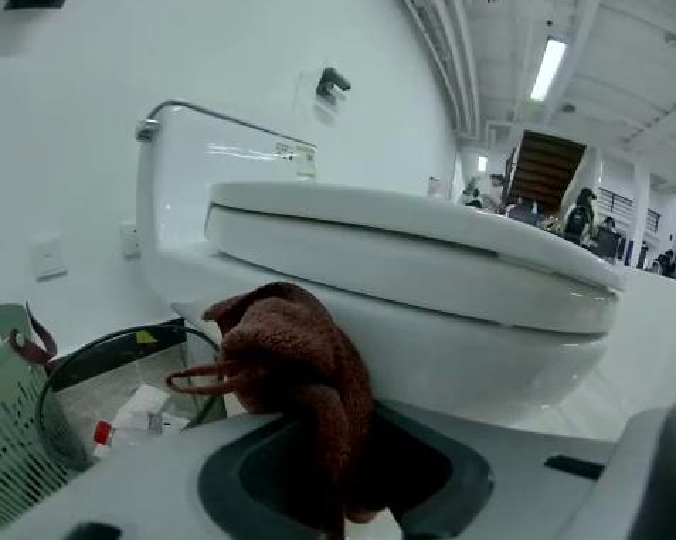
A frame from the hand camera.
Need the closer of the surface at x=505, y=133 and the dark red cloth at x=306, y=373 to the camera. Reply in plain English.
That would be the dark red cloth at x=306, y=373.
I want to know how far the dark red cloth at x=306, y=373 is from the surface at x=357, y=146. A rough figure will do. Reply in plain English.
I'd say 55in.
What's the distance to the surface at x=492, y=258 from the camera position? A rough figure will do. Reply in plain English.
Depth: 4in.
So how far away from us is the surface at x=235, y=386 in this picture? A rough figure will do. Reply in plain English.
About 3in.
